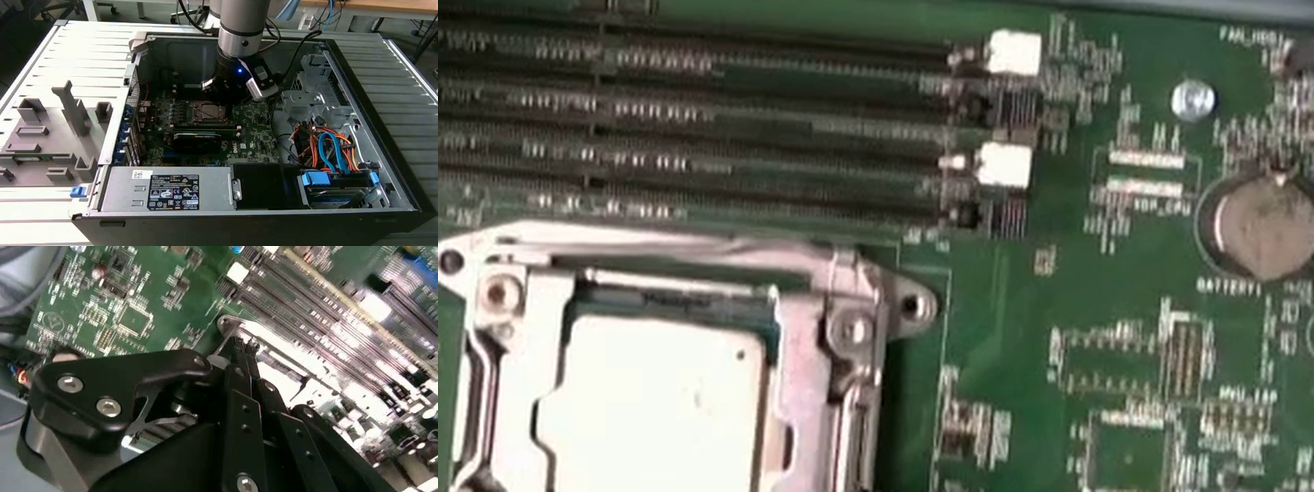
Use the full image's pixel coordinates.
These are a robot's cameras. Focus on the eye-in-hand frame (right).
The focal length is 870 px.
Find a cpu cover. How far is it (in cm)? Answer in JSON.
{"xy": [521, 390], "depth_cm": 17.0}
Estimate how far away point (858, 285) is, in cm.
17.1
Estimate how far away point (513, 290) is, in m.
0.170
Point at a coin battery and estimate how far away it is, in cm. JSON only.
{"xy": [1256, 223], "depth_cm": 16.6}
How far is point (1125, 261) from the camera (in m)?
0.173
